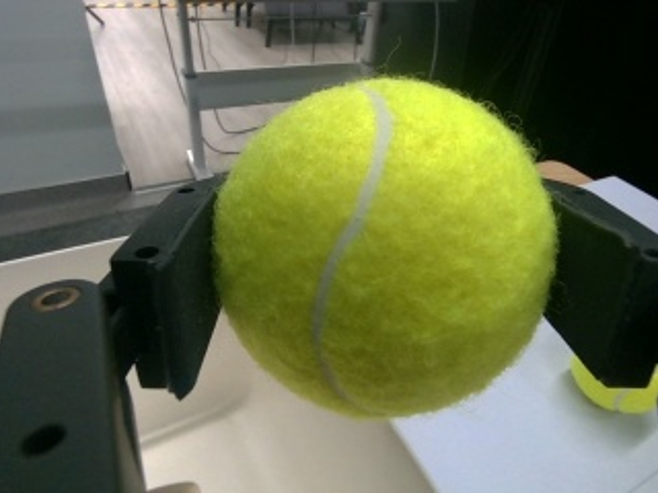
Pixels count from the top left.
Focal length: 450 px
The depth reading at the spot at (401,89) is 0.08 metres.
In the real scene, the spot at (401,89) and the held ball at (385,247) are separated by 0.03 metres, point to point.
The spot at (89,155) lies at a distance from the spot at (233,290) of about 1.73 metres.
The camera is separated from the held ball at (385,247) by 0.07 metres.
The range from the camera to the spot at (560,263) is 0.09 metres.
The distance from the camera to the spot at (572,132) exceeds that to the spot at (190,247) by 1.36 metres.
